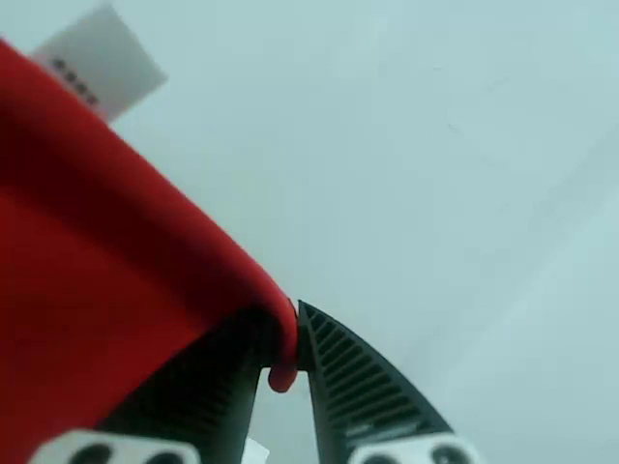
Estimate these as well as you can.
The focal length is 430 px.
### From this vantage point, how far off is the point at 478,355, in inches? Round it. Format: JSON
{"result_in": 25}

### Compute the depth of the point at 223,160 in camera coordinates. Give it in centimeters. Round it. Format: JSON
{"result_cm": 63}

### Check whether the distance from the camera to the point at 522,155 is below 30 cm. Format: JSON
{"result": false}

